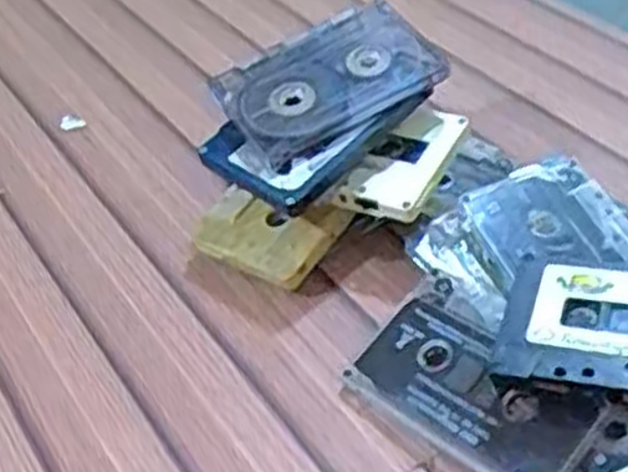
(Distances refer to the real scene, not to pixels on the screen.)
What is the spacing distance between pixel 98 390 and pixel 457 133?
0.645 ft

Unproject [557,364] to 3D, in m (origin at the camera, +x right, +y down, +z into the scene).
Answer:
(0.088, 0.046, 0.339)

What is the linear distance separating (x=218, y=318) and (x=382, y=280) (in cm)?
7.8

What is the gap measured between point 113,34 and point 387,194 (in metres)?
0.485

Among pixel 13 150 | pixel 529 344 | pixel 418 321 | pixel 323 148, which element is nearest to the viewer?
pixel 529 344

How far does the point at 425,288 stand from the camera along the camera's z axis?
399 millimetres

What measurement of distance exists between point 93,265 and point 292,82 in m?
0.131

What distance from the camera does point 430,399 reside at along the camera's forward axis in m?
0.366

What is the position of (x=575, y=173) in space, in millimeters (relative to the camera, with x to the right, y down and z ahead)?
(123, -29, 443)

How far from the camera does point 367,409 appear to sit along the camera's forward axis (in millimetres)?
382

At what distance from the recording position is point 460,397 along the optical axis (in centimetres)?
36.5

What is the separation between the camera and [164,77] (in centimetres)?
93.0

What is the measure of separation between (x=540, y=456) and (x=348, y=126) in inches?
6.73

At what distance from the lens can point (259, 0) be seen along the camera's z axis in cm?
92.6

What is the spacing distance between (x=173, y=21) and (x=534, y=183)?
1.717 feet

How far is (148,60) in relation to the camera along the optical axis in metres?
0.898

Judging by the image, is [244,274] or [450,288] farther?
[244,274]

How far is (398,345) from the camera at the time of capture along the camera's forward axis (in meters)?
0.388

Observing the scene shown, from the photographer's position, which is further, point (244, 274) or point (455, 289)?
point (244, 274)

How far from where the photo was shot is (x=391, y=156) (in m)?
0.453

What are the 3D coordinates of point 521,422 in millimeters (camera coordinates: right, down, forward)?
(77, 69, 351)

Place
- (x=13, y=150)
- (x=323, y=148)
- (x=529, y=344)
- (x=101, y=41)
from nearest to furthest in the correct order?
(x=529, y=344), (x=323, y=148), (x=13, y=150), (x=101, y=41)

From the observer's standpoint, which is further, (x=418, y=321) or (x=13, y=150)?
(x=13, y=150)
